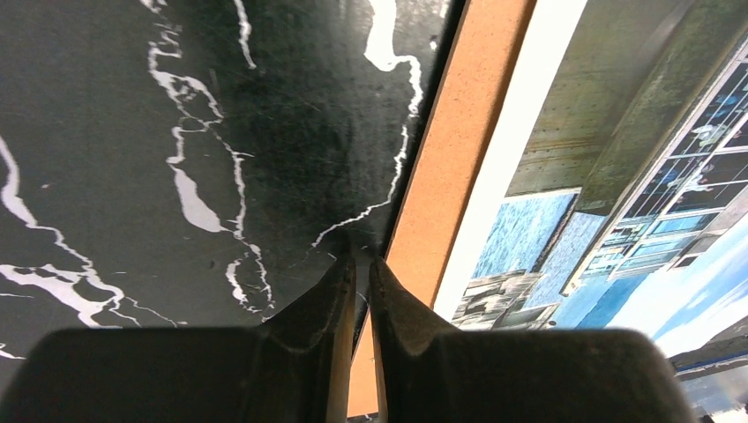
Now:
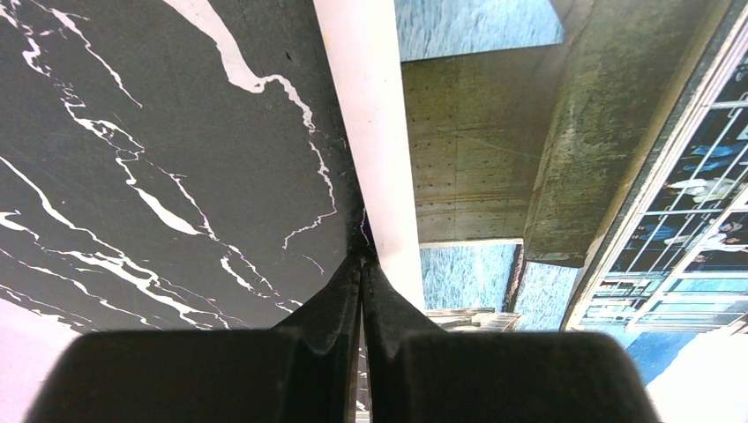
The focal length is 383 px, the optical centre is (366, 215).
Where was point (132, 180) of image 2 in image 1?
[178, 157]
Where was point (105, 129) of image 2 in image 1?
[185, 89]
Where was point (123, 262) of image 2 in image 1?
[81, 277]
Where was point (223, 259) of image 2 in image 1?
[233, 264]
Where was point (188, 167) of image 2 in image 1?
[261, 145]
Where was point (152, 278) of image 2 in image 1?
[112, 300]
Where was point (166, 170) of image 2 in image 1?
[232, 147]
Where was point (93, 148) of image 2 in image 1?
[151, 112]
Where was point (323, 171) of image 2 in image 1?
[399, 157]
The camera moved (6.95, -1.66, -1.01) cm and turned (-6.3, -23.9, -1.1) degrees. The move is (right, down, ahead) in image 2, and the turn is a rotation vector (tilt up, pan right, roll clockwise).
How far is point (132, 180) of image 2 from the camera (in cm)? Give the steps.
In image 1: (178, 157)
Lens distortion: small
With the camera's turn undone = (178, 157) rotated by (6.3, 23.9, 1.1) degrees = (351, 119)
Disparity in x = 351 - 132 = 219 px
Pixels from centre = 351 - 366 = -15 px
Depth = (focal length * move right - pixels from centre * move ahead) / disparity = (383 * 6.95 - (-15) * (-1.01)) / 219 = (2661.85 - 15.15) / 219 = 2646.7 / 219 = 12.1 cm
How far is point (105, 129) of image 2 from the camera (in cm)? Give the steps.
In image 1: (185, 89)
Lens distortion: small
With the camera's turn undone = (185, 89) rotated by (6.3, 23.9, 1.1) degrees = (356, 53)
Disparity in x = 356 - 105 = 251 px
Pixels from centre = 356 - 366 = -10 px
Depth = (focal length * move right - pixels from centre * move ahead) / disparity = (383 * 6.95 - (-10) * (-1.01)) / 251 = (2661.85 - 10.1) / 251 = 2651.75 / 251 = 10.6 cm
